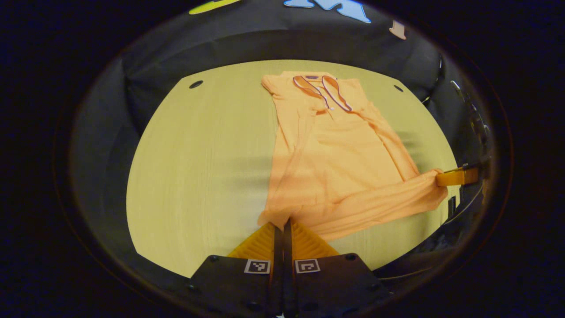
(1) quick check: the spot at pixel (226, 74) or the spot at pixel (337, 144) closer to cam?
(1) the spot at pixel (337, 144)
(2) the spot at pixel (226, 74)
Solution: 1
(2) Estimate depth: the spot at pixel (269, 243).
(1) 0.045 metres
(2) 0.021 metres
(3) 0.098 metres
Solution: 3
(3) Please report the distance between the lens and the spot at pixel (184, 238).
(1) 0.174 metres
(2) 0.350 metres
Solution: 1
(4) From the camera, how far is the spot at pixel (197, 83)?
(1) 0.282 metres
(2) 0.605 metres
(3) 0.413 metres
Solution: 3
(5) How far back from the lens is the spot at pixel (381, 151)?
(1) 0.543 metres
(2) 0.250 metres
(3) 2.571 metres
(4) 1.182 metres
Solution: 2
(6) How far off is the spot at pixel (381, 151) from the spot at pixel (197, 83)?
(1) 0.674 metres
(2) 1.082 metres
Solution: 1
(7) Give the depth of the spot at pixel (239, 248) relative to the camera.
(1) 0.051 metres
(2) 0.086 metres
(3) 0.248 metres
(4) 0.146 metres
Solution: 2
